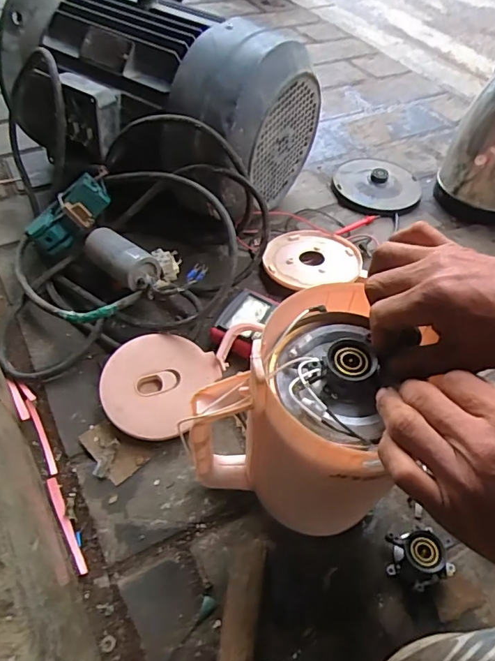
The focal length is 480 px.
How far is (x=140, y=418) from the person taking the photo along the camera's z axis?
52.7cm

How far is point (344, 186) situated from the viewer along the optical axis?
838mm

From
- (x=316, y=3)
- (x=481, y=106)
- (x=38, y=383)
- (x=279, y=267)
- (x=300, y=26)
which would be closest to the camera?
(x=38, y=383)

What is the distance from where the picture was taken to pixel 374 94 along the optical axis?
1.135 m

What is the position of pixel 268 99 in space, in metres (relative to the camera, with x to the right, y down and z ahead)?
(0.025, -0.285, 0.598)

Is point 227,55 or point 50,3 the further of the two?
point 50,3

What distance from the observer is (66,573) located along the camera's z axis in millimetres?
444

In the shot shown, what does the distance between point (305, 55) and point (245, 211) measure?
0.216 m

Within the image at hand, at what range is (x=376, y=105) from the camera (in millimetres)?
1094

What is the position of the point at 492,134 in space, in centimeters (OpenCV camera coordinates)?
(40.0, -32.0, 79.0)

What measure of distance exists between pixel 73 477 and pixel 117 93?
49.7 centimetres

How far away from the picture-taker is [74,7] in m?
0.704

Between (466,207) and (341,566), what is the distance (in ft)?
2.050

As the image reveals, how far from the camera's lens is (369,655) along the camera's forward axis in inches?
16.37

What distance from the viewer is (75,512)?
0.487 m

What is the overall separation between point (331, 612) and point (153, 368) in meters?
0.306

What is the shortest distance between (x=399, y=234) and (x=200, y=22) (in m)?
0.488

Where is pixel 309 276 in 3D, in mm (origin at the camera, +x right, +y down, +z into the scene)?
(86, -75, 675)

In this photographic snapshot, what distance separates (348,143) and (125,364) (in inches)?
26.68

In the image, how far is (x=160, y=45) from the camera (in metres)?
0.645

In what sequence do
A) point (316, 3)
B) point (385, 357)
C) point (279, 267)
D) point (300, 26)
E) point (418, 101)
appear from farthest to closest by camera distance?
point (316, 3), point (300, 26), point (418, 101), point (279, 267), point (385, 357)

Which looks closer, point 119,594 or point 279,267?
point 119,594
